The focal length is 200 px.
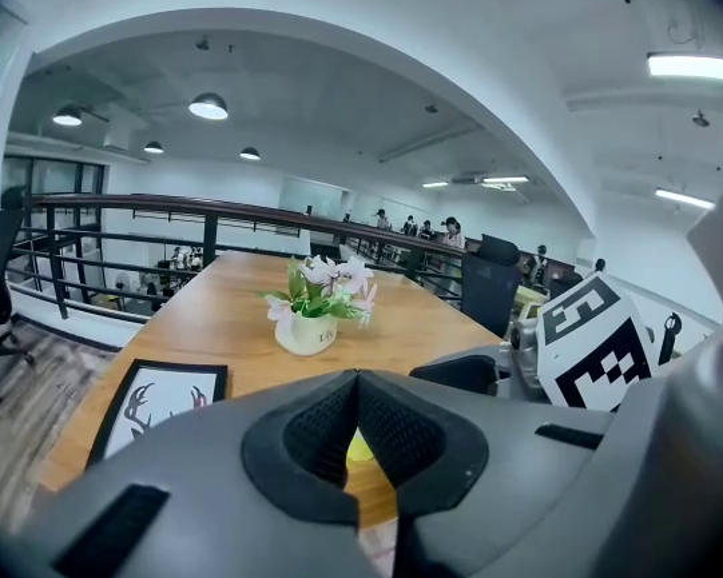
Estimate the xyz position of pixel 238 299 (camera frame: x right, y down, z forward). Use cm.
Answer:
(-32.5, 3.2, 48.5)

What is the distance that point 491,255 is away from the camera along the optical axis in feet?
4.066

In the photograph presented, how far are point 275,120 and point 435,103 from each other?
369.4cm

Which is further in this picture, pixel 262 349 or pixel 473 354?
pixel 262 349

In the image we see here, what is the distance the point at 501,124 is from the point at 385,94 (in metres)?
2.611

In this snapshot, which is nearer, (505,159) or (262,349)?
(262,349)

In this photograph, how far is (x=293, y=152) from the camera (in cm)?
454.7

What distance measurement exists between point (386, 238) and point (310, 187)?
204.99 inches

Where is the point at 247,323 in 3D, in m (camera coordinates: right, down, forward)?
(-0.247, 0.079, 0.404)

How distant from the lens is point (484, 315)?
1.290 metres

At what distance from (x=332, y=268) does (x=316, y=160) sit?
5.840 meters

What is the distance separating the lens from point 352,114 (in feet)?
11.311

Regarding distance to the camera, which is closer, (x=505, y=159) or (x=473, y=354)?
(x=473, y=354)

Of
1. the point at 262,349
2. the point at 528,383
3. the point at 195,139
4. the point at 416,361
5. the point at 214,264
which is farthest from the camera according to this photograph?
the point at 195,139

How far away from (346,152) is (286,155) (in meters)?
1.680

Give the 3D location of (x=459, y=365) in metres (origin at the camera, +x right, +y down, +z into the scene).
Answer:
(0.099, 0.079, 0.191)

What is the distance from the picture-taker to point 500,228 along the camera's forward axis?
15.494ft

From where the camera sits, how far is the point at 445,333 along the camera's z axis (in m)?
0.606

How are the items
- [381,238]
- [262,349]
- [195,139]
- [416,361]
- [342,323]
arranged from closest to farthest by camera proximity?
[262,349] < [416,361] < [342,323] < [381,238] < [195,139]

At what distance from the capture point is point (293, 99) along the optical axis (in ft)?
9.727

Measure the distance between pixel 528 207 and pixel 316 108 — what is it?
566.1cm

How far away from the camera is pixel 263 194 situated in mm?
4908

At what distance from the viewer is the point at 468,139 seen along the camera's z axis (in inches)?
135.71
